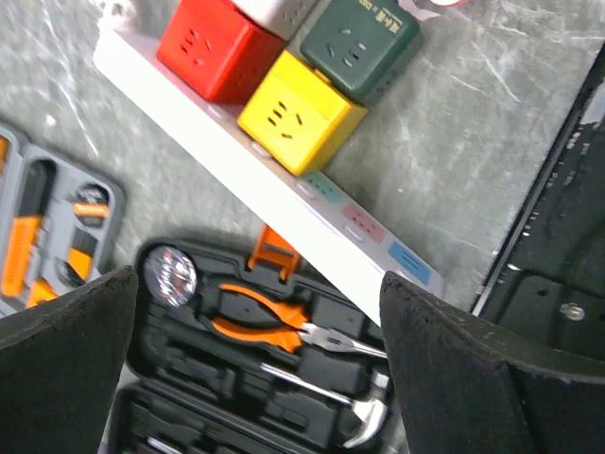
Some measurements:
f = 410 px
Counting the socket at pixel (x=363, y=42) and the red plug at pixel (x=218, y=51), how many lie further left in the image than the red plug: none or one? None.
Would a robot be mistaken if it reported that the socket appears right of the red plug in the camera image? No.
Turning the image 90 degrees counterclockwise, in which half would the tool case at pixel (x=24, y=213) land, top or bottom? Bottom.
